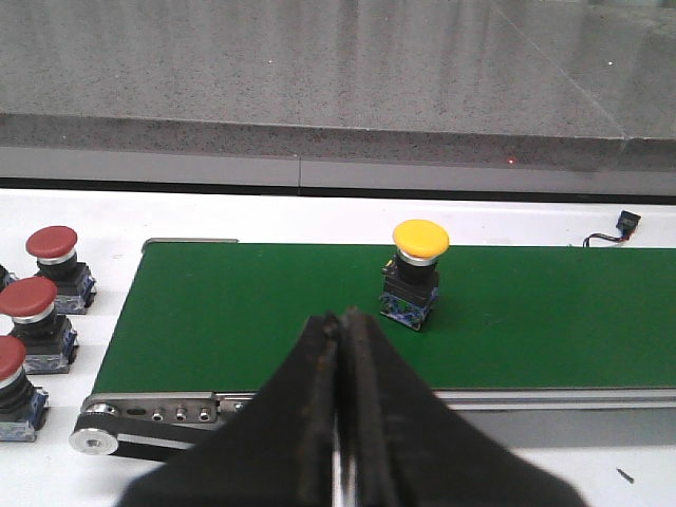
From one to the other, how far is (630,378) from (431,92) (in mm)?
427

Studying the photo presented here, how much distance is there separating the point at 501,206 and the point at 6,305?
0.519 m

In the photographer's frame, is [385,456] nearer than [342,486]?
Yes

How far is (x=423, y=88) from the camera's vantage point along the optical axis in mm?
681

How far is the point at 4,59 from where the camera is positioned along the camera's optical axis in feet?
2.150

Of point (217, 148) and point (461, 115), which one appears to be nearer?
point (217, 148)

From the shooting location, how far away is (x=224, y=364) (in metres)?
0.346

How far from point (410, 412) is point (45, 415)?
1.307 feet

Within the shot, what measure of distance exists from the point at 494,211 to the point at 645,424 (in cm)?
28.7

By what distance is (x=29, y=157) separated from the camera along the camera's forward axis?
0.589 meters

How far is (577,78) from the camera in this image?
0.751 m

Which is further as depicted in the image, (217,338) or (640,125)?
(640,125)

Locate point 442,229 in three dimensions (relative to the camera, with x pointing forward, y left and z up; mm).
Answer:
(354, -70, 0)

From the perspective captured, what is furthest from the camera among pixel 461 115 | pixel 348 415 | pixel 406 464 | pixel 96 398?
pixel 461 115

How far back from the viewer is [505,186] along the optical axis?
64.8 centimetres

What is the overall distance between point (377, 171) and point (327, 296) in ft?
0.853

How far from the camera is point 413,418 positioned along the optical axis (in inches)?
2.90

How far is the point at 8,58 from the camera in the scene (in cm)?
65.9

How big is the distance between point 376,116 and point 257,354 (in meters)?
0.343

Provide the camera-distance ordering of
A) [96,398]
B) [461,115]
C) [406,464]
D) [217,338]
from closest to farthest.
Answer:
[406,464] → [96,398] → [217,338] → [461,115]

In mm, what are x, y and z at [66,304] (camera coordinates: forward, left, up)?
(452, 237, -65)

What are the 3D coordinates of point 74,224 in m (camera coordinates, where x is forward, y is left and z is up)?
(0.558, 0.283, 0.006)

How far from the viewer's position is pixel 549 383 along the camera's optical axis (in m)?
0.350
